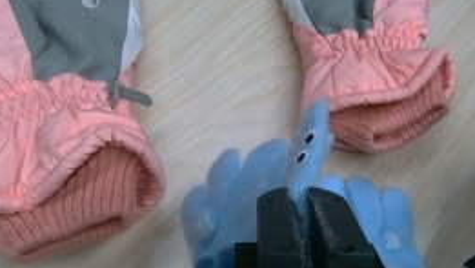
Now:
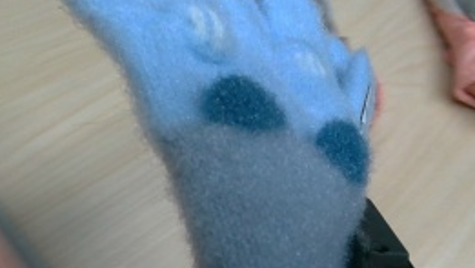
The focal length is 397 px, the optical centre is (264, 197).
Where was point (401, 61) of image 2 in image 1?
[241, 92]
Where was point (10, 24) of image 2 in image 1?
out of view
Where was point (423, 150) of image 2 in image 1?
hidden
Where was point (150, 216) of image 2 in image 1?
out of view
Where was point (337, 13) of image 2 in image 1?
[161, 38]
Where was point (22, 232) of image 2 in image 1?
out of view
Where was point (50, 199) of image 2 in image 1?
out of view
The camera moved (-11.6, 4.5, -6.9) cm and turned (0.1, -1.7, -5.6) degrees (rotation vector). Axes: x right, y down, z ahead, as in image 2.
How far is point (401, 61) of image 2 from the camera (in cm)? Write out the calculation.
Same point in image 1: (241, 92)
Lens distortion: small
Without the rotation = (241, 92) rotated by (-0.1, 1.7, 5.6) degrees = (263, 92)
Parallax in x = 263 - 401 = -138 px
Pixels from centre = 263 - 264 = -1 px
Depth = (focal length * move right - pixels from centre * move ahead) / parallax = (397 * (-11.6) - (-1) * (-6.9)) / (-138) = (-4605.2 - 6.9) / (-138) = -4612.1 / (-138) = 33.4 cm
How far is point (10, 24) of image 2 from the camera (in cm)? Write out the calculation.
Same point in image 1: out of view, so can't triangulate
Estimated depth ≈ 27.2 cm
